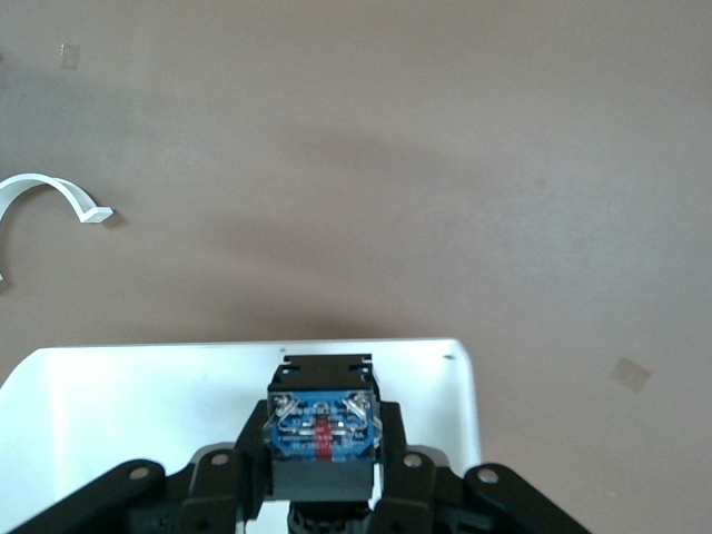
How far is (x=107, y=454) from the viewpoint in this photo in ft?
0.894

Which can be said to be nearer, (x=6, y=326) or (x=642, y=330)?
(x=642, y=330)

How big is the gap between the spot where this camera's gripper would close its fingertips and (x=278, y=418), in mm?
36

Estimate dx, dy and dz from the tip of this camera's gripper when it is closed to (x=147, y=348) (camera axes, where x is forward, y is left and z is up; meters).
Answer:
(0.093, 0.116, 0.012)

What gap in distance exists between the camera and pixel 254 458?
0.123 metres

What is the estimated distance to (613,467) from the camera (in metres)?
0.407

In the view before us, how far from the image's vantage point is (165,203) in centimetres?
48.6

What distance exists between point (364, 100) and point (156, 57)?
0.819 feet

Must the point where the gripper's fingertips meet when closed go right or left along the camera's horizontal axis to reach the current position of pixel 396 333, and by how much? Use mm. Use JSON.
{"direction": "right", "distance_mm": 49}

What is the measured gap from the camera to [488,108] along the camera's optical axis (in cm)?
42.2

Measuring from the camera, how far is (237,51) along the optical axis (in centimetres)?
46.9

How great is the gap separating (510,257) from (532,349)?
9.3 centimetres

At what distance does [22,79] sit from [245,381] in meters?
0.524

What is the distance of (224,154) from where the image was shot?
0.472 m

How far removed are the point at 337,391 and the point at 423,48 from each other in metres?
0.404

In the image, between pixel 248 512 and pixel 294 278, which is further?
pixel 294 278

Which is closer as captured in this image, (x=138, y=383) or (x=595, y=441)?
(x=138, y=383)

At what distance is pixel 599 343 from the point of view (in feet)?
1.336

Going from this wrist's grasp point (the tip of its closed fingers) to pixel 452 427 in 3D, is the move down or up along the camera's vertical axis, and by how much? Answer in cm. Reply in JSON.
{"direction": "down", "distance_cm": 2.4}

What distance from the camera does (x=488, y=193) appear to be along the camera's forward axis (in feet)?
1.389

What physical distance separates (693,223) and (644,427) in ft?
0.642

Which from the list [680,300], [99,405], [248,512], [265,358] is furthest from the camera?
[680,300]

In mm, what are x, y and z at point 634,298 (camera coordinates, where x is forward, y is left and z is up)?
(401, -259, -28)

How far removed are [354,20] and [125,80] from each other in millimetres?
273

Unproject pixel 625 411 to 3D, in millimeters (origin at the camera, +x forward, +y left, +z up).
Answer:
(404, -253, -135)

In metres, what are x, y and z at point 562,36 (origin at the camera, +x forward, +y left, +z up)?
(0.409, -0.195, 0.223)

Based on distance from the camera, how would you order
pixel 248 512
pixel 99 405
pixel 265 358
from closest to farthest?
pixel 248 512 < pixel 265 358 < pixel 99 405
